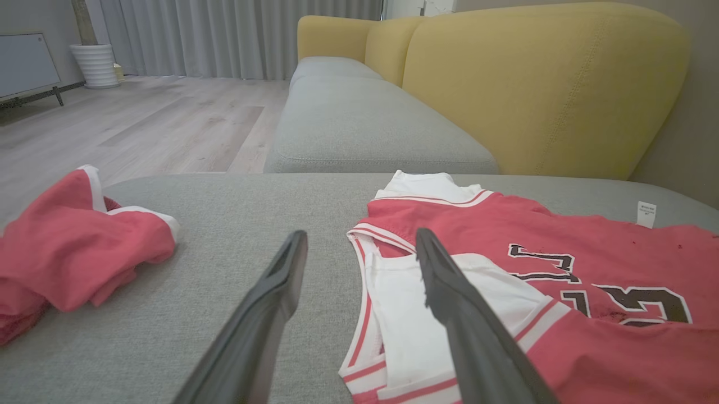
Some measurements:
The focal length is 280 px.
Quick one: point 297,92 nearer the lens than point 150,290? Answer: No.
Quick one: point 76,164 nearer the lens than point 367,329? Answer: No.
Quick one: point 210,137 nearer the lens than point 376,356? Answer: No.
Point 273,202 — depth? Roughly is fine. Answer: 34 cm.
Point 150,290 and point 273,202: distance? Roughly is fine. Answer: 16 cm.
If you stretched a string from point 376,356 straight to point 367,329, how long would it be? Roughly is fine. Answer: 2 cm.
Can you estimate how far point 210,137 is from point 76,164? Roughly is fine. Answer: 61 cm.
